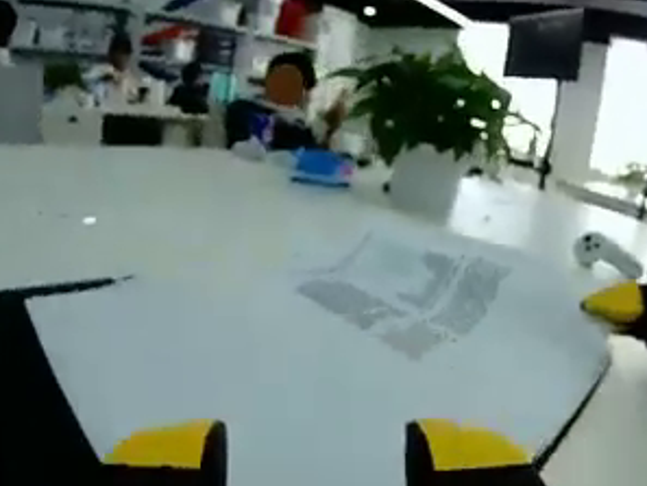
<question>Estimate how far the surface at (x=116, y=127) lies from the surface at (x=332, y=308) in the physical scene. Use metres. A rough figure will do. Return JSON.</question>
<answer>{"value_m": 3.2}</answer>
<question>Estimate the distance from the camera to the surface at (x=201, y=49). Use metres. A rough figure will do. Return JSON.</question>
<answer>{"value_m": 4.7}</answer>
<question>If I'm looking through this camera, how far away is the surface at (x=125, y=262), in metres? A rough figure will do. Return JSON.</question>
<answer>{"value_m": 0.4}</answer>
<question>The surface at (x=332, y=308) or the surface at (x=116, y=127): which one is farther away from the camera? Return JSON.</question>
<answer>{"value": "surface at (x=116, y=127)"}</answer>
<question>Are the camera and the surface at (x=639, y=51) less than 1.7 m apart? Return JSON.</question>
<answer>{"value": false}</answer>
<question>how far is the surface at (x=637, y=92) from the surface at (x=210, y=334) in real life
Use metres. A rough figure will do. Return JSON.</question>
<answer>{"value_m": 5.6}</answer>
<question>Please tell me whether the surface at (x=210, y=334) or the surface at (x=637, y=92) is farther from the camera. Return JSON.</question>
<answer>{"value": "surface at (x=637, y=92)"}</answer>
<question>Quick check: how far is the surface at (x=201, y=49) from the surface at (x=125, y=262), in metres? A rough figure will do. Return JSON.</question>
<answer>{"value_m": 4.9}</answer>
